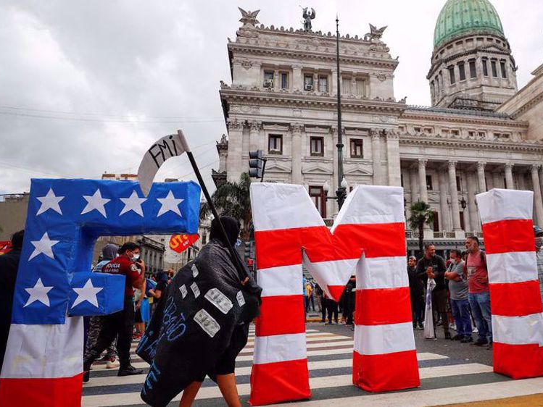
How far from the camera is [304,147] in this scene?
102 ft

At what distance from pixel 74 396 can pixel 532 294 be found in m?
5.27

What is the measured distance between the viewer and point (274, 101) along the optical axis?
31.1m

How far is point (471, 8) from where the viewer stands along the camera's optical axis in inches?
2438

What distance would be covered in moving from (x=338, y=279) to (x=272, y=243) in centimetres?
81

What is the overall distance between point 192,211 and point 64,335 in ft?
5.58

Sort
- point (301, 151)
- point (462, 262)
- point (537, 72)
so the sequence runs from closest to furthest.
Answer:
point (462, 262), point (301, 151), point (537, 72)

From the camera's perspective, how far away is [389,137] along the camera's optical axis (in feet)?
105

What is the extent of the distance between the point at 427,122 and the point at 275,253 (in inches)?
1666

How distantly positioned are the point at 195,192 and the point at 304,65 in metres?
31.1

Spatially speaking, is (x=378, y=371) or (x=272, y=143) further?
(x=272, y=143)

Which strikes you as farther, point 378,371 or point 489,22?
point 489,22

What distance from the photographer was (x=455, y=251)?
7.93 meters

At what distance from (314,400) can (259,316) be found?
1109mm

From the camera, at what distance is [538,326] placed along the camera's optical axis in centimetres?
449

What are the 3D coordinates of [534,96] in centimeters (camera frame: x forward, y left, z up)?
(3959, -2875, 1169)

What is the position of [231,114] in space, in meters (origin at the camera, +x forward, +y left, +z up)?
(30.61, 3.12, 7.09)

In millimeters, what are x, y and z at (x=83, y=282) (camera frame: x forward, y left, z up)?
(3903, 1848, -778)

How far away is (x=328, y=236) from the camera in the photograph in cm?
415

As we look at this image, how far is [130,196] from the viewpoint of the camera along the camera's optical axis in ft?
13.5

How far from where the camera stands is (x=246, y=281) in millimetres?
3234

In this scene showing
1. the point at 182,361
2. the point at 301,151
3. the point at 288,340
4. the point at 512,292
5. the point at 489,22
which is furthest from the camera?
the point at 489,22

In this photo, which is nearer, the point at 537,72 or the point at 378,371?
the point at 378,371
